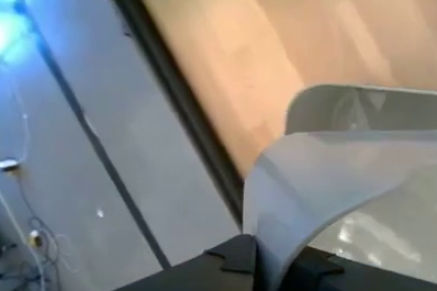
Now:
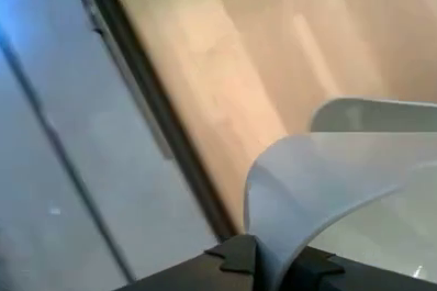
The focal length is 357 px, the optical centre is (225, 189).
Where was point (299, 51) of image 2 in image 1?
[343, 42]
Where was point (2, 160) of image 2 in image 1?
[50, 166]
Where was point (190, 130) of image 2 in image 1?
[223, 136]
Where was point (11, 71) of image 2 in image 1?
[54, 80]
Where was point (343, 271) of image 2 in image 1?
on the gripper
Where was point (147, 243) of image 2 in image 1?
[189, 244]
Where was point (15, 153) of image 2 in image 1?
[61, 158]
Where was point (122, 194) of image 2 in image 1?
[162, 196]
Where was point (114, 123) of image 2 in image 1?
[152, 126]
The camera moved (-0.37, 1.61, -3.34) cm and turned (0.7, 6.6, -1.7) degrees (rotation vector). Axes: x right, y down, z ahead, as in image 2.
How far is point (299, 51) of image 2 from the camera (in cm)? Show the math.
In image 1: (343, 42)
Lens distortion: small
With the camera's turn undone = (343, 42) rotated by (-0.7, -6.6, 1.7) degrees = (302, 54)
Parallax in x = 302 - 299 = 3 px, too small to triangulate
Depth ≈ 33.0 cm
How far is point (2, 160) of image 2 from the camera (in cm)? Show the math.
In image 1: (50, 166)
Lens distortion: small
With the camera's turn undone = (50, 166) rotated by (-0.7, -6.6, 1.7) degrees = (-3, 163)
Parallax in x = -3 - 2 = -5 px, too small to triangulate
Depth ≈ 184.4 cm
